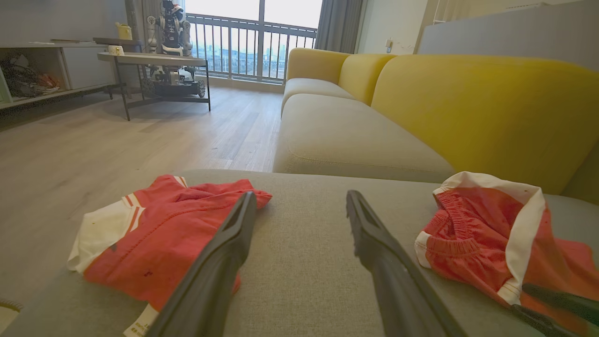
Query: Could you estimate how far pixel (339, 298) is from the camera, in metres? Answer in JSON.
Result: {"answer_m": 0.229}
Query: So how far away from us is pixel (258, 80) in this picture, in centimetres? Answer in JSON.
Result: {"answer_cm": 373.7}
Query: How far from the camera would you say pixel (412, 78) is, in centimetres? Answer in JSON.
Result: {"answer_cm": 111.8}
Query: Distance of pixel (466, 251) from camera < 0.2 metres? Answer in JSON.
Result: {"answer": false}
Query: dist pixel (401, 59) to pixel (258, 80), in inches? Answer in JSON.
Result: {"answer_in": 113.0}
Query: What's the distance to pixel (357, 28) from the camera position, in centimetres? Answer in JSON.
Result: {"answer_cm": 322.5}
